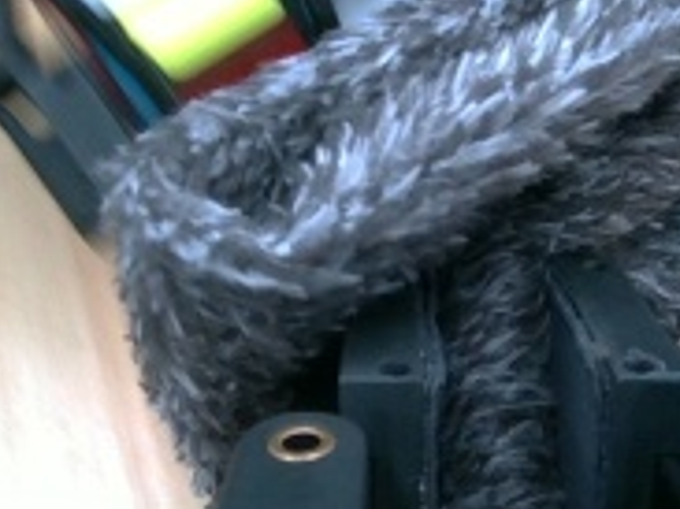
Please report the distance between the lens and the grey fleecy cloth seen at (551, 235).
Its depth is about 106 millimetres.

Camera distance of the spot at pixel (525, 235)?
104 millimetres or so.

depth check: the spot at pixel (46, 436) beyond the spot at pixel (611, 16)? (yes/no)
Yes.

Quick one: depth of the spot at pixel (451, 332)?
The spot at pixel (451, 332) sits about 99 millimetres away.

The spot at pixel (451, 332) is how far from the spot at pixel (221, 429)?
The distance is about 30 millimetres.

